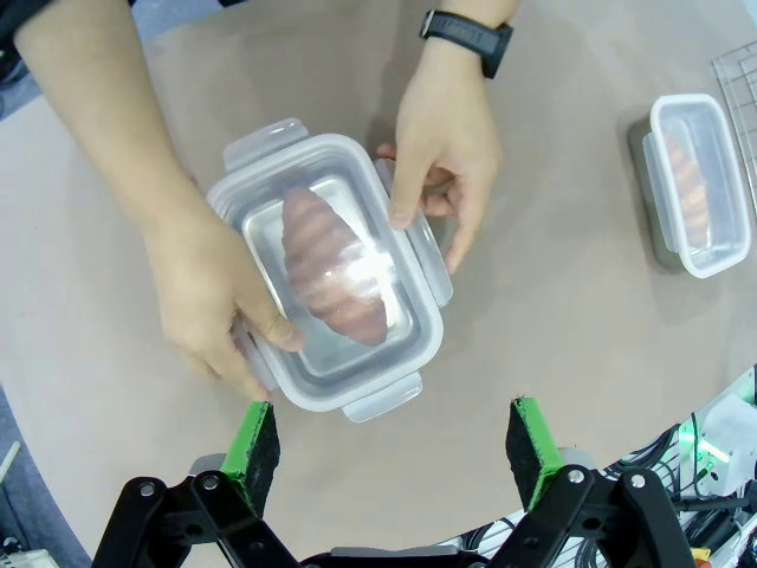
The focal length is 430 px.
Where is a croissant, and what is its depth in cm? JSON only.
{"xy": [335, 266], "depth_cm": 32.8}
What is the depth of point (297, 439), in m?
0.382
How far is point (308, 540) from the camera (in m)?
0.392
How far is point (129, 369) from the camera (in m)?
0.360
